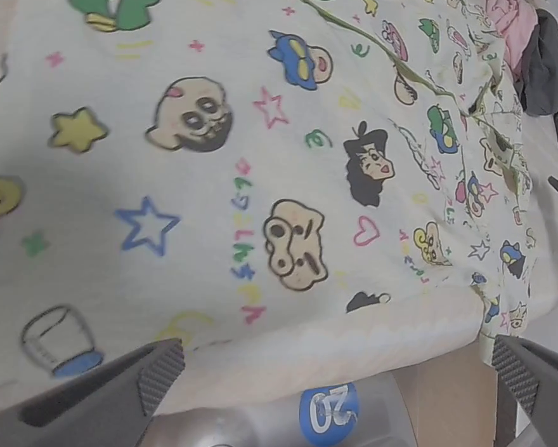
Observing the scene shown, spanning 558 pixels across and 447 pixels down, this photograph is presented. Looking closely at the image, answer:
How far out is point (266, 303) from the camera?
0.165m

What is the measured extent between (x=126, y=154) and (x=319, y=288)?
0.120 meters

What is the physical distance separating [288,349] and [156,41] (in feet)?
0.580

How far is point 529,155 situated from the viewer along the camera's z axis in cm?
49.7

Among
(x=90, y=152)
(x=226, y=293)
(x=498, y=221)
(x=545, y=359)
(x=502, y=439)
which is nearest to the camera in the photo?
(x=545, y=359)

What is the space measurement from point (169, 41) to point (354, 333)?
0.661ft

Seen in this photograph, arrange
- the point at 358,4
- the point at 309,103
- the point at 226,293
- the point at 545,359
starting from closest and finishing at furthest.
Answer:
the point at 545,359 < the point at 226,293 < the point at 309,103 < the point at 358,4

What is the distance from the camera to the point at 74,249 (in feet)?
0.422

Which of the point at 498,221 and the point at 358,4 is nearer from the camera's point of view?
the point at 358,4

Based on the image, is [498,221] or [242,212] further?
[498,221]

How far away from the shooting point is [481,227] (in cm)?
30.7

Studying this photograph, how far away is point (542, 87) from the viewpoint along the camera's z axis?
50.5 centimetres

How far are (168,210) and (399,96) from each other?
0.212 m

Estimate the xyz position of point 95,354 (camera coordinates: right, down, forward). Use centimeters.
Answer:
(-7.5, 5.3, 12.4)

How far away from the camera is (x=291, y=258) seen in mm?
178

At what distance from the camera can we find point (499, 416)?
1.137 metres

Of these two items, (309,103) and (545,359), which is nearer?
(545,359)

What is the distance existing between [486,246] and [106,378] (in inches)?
13.50

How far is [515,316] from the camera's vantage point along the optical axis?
341 millimetres

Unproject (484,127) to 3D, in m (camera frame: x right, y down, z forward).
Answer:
(0.257, -0.117, 0.352)

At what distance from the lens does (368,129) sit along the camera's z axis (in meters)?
0.227

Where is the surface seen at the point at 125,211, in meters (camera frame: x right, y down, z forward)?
(-0.066, -0.004, 0.139)

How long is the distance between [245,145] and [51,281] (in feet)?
0.359
